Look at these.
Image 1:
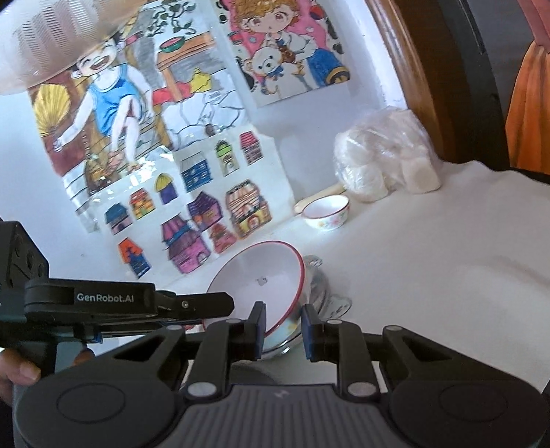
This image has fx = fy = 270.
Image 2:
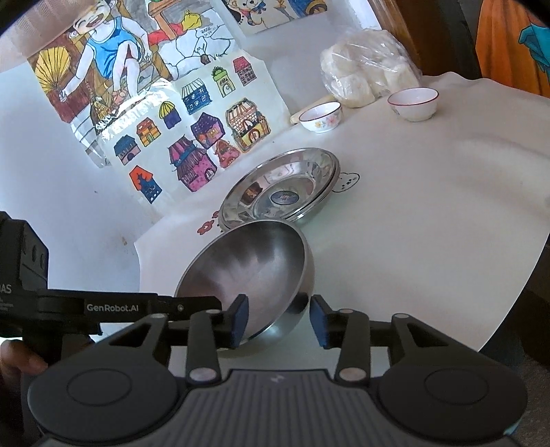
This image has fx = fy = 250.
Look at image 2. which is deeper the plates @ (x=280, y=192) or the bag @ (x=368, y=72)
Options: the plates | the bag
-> the bag
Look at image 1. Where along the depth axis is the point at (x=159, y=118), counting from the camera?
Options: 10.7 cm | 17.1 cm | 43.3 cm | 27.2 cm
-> 43.3 cm
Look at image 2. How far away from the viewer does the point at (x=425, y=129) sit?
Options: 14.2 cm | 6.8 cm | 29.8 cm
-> 29.8 cm
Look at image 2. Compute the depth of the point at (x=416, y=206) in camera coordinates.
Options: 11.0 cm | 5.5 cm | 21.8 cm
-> 21.8 cm
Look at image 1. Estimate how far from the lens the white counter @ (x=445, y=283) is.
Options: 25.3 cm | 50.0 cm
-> 25.3 cm
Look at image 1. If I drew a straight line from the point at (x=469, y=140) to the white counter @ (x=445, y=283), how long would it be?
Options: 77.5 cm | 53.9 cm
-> 53.9 cm
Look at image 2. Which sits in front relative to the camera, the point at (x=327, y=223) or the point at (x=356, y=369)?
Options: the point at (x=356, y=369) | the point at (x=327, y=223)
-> the point at (x=356, y=369)
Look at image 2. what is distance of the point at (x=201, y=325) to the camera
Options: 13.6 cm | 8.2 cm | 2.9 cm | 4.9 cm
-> 8.2 cm
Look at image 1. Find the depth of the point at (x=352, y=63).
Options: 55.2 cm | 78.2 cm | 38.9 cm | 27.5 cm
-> 55.2 cm
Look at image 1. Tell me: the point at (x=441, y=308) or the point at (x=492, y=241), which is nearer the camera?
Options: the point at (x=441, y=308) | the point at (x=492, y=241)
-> the point at (x=441, y=308)
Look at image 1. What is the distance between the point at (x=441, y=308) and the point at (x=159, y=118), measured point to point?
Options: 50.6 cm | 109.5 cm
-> 50.6 cm
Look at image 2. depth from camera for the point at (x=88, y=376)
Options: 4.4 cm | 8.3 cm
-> 4.4 cm
